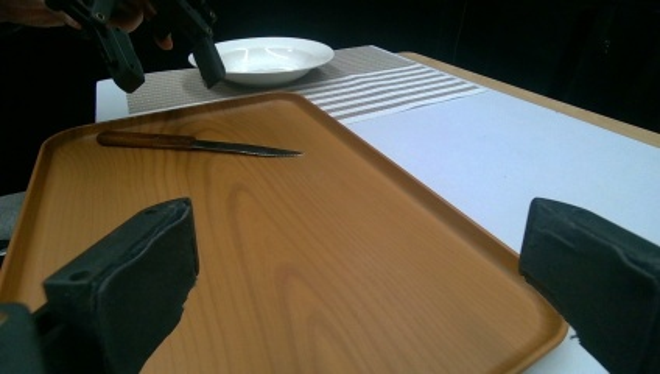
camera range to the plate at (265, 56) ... 56.7 centimeters
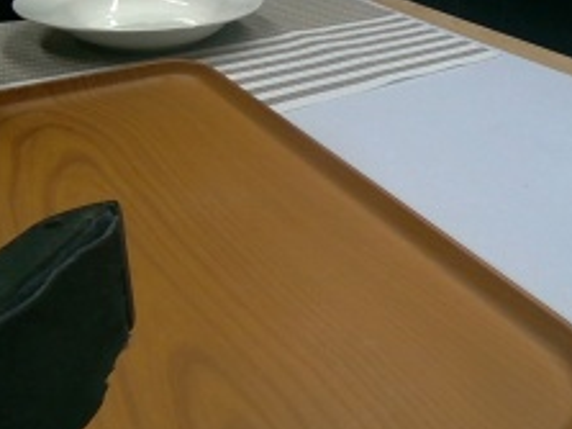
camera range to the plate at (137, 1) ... 57.2 centimeters
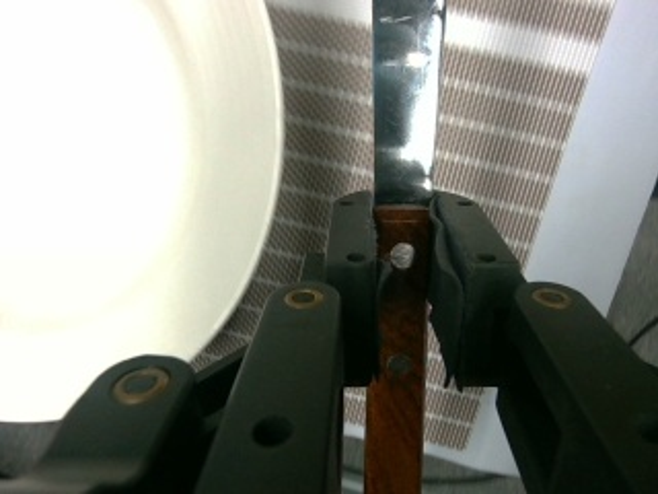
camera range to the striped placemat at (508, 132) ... 15.6 centimeters
